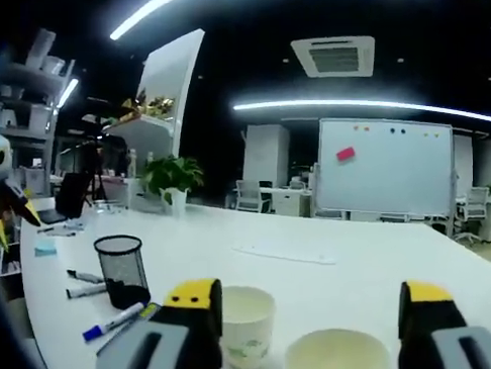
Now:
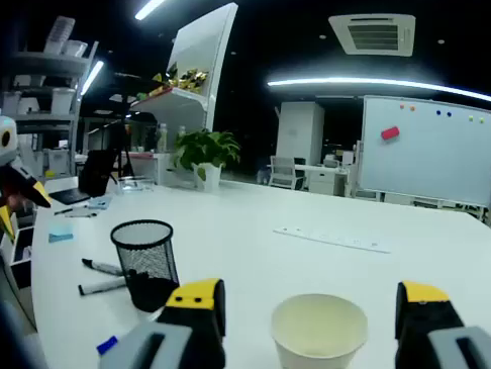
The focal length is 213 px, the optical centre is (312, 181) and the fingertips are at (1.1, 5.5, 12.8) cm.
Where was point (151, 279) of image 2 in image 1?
[126, 286]
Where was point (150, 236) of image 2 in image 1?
[127, 246]
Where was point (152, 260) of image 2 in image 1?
[126, 271]
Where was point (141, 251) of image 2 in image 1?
[119, 258]
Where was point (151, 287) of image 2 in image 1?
[128, 292]
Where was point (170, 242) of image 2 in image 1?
[140, 256]
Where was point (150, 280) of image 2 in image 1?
[125, 287]
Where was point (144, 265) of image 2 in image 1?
[120, 275]
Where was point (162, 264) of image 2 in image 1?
[135, 274]
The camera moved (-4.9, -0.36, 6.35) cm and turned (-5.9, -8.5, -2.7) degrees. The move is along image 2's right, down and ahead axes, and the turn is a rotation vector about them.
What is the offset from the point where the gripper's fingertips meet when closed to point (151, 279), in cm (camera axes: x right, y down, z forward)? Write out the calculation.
Same point in image 1: (126, 286)
Lens distortion: too large to triangulate
Estimated depth ≈ 17.0 cm
Right of the camera ≈ -18.2 cm
Down from the camera ≈ 11.1 cm
Offset = (right, down, depth) - fingertips = (-18.2, 11.1, 17.0) - (1.1, 5.5, 12.8) = (-19.3, 5.6, 4.2) cm
Is that point where the fingertips would close? no
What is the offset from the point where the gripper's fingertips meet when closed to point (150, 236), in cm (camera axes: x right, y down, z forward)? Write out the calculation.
Same point in image 1: (127, 246)
Lens distortion: too large to triangulate
Estimated depth ≈ 22.2 cm
Right of the camera ≈ -22.2 cm
Down from the camera ≈ 7.5 cm
Offset = (right, down, depth) - fingertips = (-22.2, 7.5, 22.2) - (1.1, 5.5, 12.8) = (-23.3, 2.0, 9.4) cm
Is that point where the fingertips would close? no
